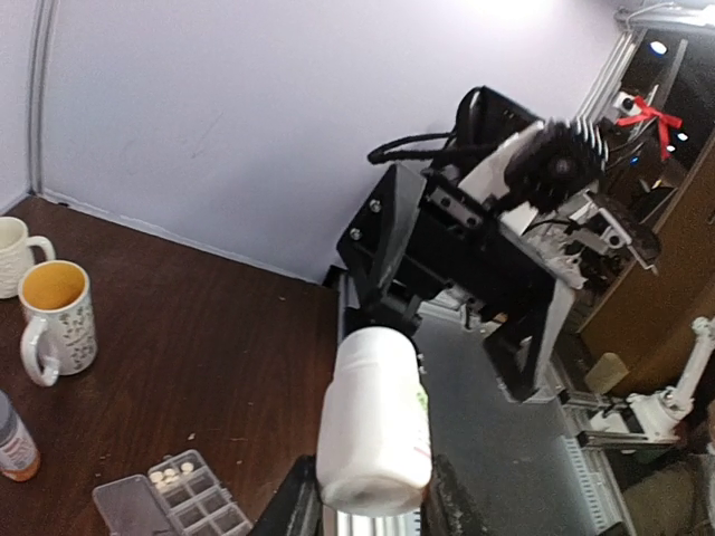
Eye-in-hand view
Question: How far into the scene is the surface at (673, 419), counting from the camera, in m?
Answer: about 0.669 metres

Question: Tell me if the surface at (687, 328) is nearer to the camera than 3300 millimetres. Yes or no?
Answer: yes

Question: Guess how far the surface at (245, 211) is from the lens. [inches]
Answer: about 27.2 inches

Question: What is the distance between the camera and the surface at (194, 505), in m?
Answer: about 0.323 metres

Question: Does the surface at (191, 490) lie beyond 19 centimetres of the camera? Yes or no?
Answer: yes

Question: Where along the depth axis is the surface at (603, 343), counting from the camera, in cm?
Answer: about 252.1 centimetres

